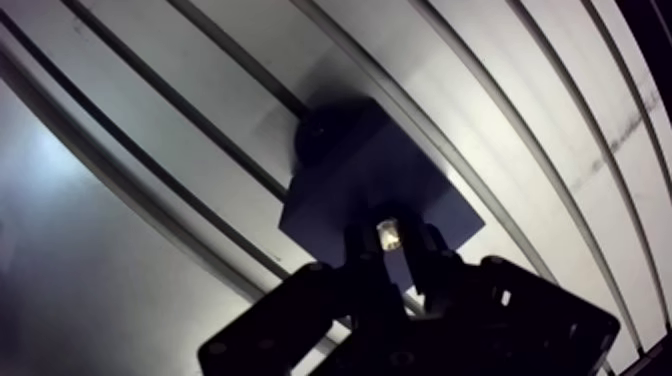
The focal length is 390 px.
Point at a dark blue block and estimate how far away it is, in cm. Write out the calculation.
Location: (367, 170)
Edge pixels: (308, 251), (419, 149)
Apparent size = sqrt((419 - 308)^2 + (251 - 149)^2) = 151 px
Real size: about 7.3 cm
Distance = focal length * real size / apparent size = 390 * 7.3 / 151 = 18.9 cm
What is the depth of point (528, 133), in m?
0.240
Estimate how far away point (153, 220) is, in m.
0.261
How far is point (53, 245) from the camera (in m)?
0.272
